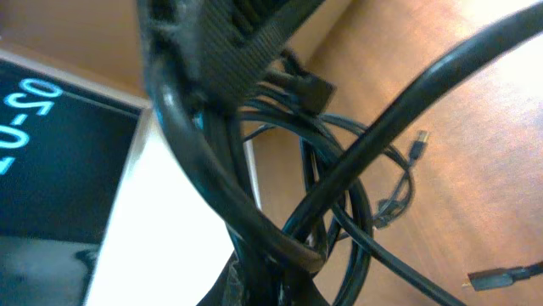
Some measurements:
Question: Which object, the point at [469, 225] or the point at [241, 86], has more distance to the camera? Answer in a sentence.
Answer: Given the point at [469, 225] and the point at [241, 86], the farther one from the lens is the point at [469, 225].

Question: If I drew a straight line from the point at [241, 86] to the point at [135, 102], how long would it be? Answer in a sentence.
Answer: The distance of the point at [241, 86] from the point at [135, 102] is about 38.2 inches.

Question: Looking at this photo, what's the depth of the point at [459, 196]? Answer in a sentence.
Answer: The point at [459, 196] appears at a camera distance of 15.4 inches.

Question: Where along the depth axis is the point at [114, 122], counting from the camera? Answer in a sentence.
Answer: The point at [114, 122] lies at roughly 32.7 inches from the camera.

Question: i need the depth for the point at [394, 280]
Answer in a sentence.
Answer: From where the picture was taken, the point at [394, 280] is about 17.1 inches away.

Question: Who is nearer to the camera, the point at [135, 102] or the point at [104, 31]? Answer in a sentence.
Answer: Comparing the point at [135, 102] and the point at [104, 31], the smaller distance from the camera belongs to the point at [104, 31].

